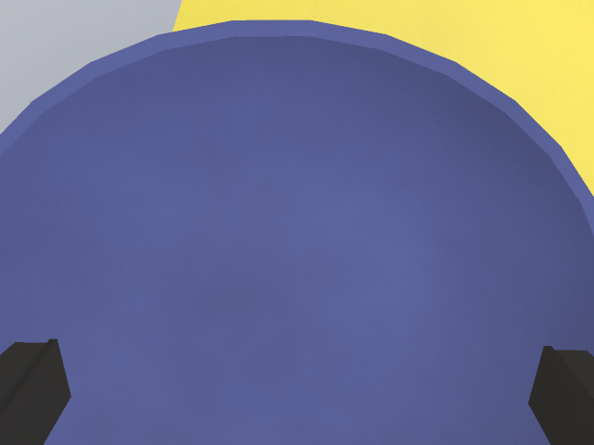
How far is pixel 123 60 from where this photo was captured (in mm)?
99

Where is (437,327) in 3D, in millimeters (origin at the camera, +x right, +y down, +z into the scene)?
(45, 34, 157)

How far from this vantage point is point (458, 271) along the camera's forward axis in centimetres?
14.6

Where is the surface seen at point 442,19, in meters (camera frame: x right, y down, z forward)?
(0.037, -0.052, 0.126)

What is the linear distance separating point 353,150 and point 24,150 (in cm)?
7.9

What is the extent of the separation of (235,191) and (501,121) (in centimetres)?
7.2

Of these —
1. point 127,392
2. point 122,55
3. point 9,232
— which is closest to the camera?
point 122,55

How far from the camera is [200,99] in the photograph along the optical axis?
11.6 cm

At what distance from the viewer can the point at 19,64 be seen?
5.15 inches

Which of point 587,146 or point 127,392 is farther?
point 127,392

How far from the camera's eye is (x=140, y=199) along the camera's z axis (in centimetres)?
13.7

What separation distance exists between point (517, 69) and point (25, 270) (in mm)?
143

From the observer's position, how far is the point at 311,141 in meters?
0.130

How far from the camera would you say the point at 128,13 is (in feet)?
0.413

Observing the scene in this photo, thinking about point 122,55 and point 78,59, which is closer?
point 122,55

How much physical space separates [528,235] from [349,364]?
7.1 cm

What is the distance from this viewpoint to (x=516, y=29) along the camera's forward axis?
0.127 metres

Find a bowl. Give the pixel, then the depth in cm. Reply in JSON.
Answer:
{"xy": [291, 243], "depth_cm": 14.6}
